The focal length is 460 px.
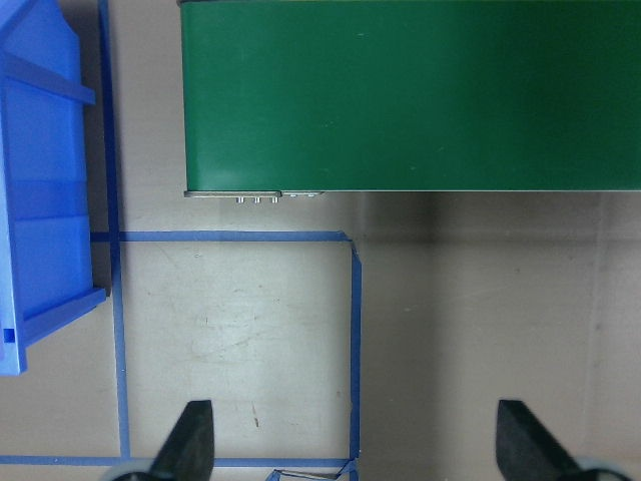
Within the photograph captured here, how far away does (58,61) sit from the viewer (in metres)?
0.396

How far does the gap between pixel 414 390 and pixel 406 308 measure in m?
0.087

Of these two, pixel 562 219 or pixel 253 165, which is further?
pixel 562 219

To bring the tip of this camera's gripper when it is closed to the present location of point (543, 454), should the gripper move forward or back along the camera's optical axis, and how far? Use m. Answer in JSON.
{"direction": "back", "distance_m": 0.046}

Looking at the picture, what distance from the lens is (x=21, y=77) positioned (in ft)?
1.101

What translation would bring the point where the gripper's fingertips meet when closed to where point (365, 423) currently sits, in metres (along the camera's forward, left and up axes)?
(0.323, -0.031, -0.131)

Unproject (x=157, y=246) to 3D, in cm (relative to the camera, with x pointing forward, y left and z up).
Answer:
(46.2, 16.4, -0.4)

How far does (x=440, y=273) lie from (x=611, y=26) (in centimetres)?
25.1

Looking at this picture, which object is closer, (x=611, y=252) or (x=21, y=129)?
(x=21, y=129)

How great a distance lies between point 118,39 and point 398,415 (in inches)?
18.16

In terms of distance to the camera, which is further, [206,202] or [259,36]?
[206,202]

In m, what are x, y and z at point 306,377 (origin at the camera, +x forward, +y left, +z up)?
(0.477, 0.017, -0.139)

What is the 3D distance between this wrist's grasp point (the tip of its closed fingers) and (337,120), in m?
0.268

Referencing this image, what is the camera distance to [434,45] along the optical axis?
0.371 m

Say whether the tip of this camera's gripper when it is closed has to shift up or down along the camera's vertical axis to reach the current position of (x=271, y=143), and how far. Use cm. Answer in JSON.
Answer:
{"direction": "up", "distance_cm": 13.8}

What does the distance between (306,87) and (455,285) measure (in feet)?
0.784

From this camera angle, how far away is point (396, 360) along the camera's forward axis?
1.557 feet

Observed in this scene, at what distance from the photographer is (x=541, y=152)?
0.379 m

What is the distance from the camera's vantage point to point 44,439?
48.7 centimetres

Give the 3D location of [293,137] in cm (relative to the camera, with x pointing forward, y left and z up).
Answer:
(38.0, 2.4, 8.6)

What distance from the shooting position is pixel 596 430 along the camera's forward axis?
483mm

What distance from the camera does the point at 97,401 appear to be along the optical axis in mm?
481

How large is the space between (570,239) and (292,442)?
0.349 m

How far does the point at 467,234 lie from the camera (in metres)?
0.459

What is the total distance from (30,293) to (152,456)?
23.1 cm
